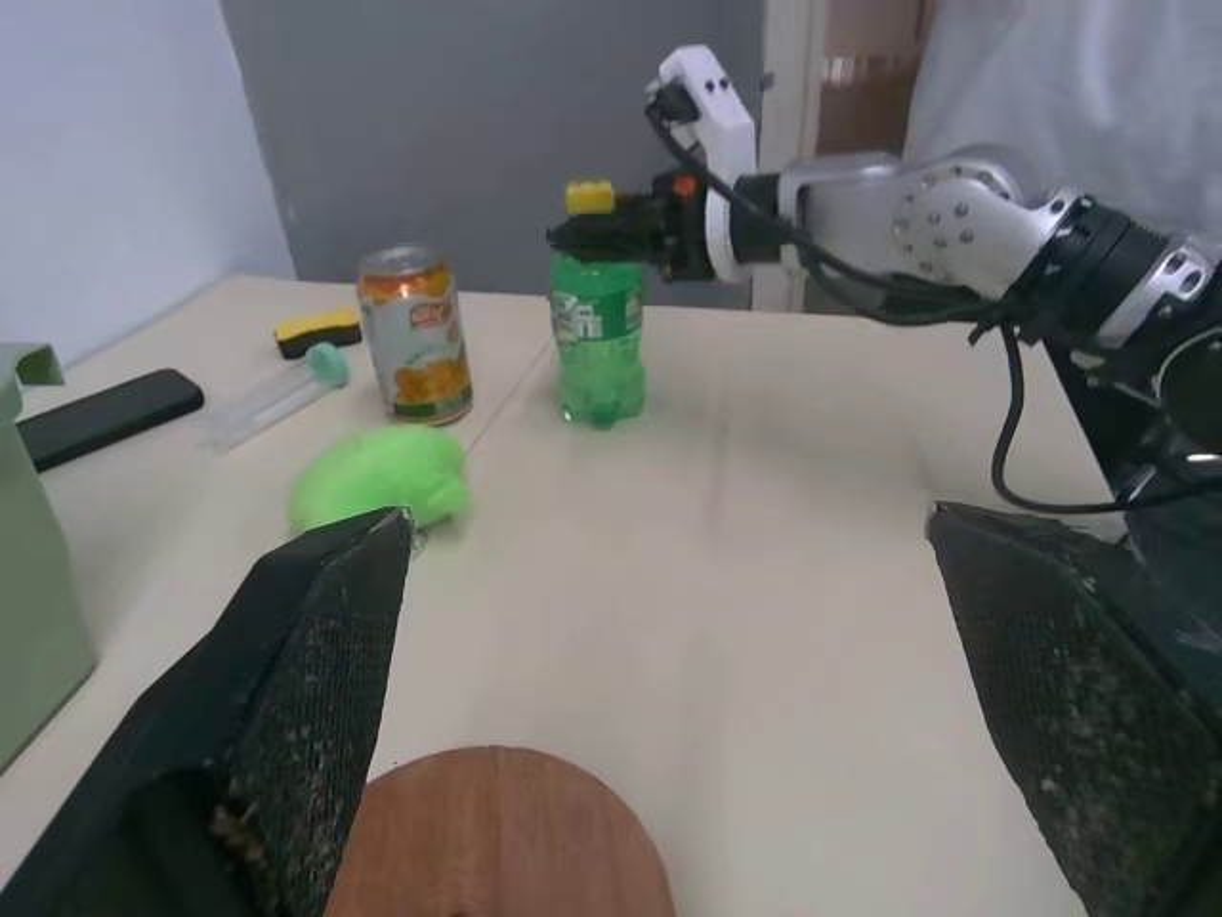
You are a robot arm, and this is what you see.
Prompt: If this photo were flipped vertically, which side of the green plush at [392, 467] would the green soda bottle at [596, 295] appear on, right or left?
[A] left
[B] right
Response: [B]

Prompt: Name the side of the green plush at [392, 467] where the green soda bottle at [596, 295] is, right or left.
[A] right
[B] left
Response: [A]

